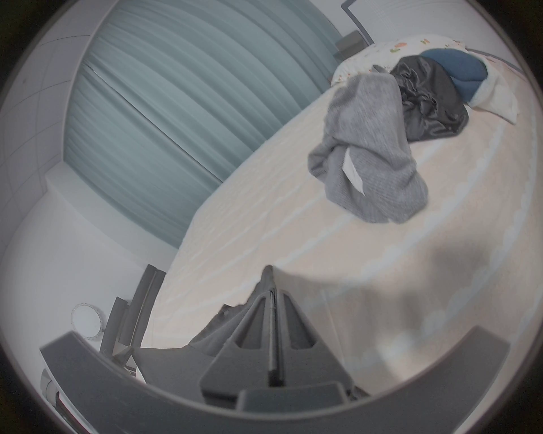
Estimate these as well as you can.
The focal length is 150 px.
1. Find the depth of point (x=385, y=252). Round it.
Around 0.13 m.
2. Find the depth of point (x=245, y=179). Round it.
Around 0.69 m.
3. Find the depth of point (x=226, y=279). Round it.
Around 0.31 m.
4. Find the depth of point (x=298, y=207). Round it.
Around 0.28 m.
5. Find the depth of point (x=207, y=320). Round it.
Around 0.26 m.
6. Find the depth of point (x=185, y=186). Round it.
Around 1.41 m.
